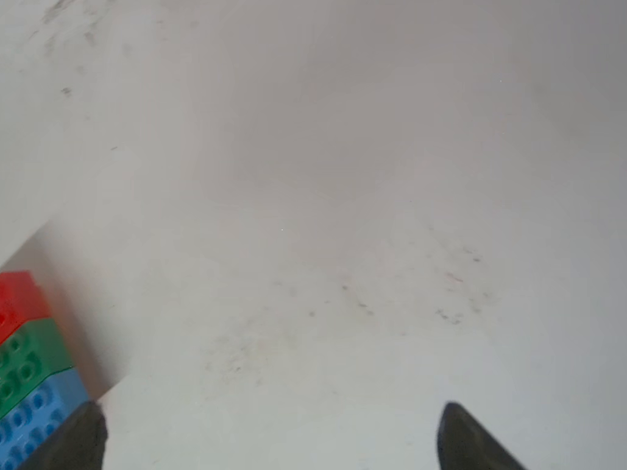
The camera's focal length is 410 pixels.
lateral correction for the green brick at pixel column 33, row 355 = Left
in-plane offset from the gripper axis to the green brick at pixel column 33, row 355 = 12.6 centimetres to the left; 8.7 centimetres down
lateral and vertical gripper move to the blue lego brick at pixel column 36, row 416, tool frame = 12.0 centimetres to the left; 10.8 centimetres down
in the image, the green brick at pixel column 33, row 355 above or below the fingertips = Above
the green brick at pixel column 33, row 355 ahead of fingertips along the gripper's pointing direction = 10.0 centimetres
